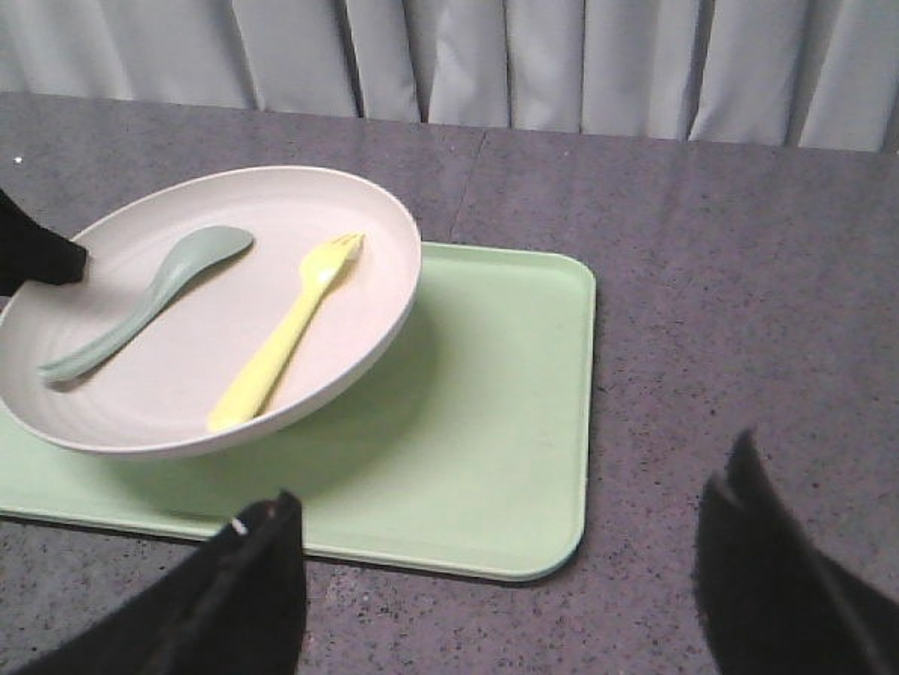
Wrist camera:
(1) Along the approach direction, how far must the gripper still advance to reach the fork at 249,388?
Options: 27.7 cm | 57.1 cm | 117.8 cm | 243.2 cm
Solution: 27.7 cm
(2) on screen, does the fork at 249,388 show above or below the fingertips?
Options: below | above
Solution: above
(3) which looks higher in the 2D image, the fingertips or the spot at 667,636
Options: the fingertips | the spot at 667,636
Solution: the fingertips
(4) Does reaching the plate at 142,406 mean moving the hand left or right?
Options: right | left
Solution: left
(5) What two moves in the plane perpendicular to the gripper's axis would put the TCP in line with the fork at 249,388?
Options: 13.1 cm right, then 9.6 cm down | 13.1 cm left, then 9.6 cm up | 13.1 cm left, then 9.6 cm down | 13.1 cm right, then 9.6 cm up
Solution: 13.1 cm left, then 9.6 cm down
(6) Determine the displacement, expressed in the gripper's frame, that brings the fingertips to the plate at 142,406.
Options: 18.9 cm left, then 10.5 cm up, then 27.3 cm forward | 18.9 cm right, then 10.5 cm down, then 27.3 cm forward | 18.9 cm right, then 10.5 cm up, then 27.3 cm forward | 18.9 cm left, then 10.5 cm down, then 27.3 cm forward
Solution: 18.9 cm left, then 10.5 cm down, then 27.3 cm forward
